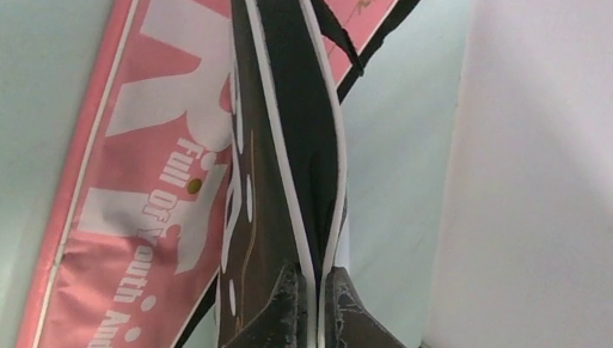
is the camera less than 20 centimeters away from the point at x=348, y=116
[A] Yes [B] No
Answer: B
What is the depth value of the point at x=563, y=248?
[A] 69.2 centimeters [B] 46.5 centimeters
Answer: A
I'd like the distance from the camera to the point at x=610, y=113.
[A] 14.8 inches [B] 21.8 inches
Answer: B
